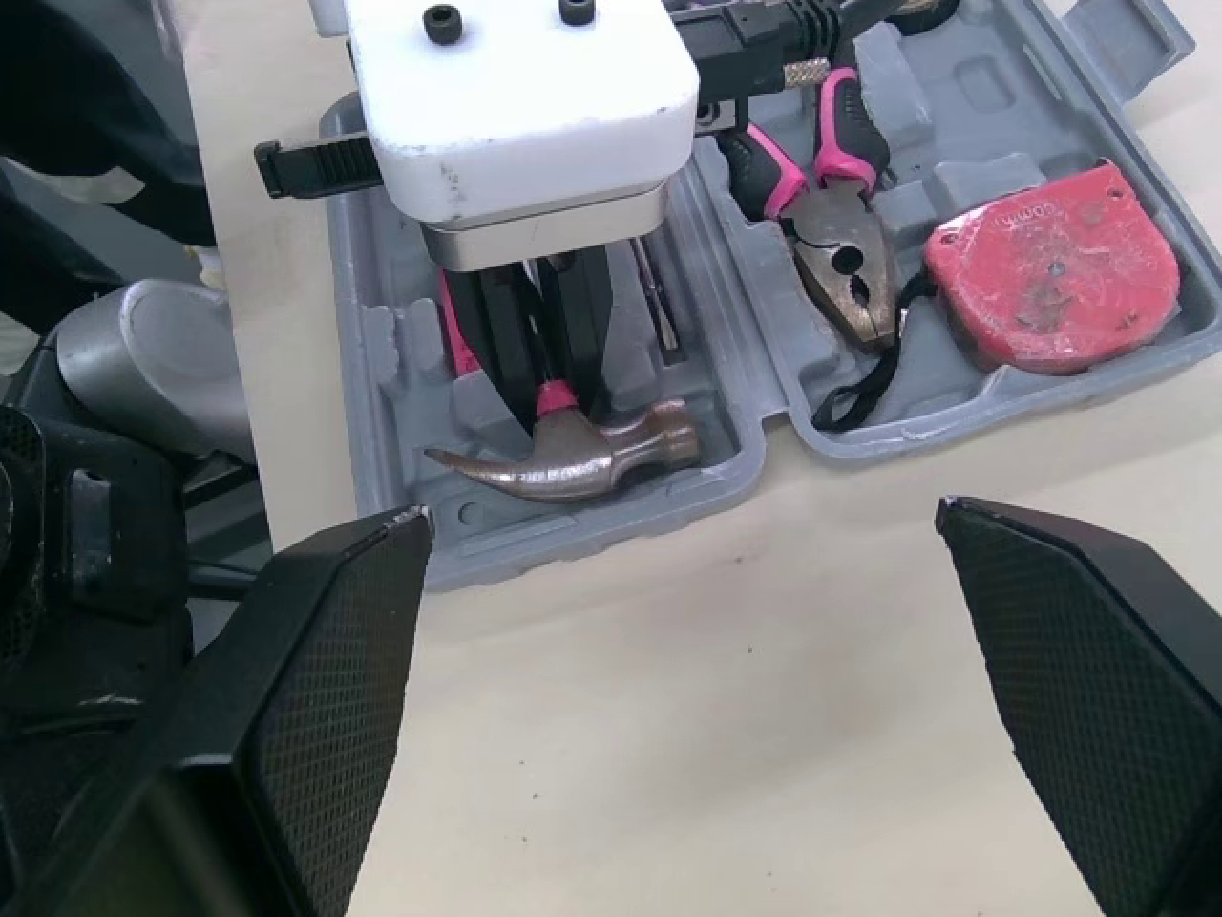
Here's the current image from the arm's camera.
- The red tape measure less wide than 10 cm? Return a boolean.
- True
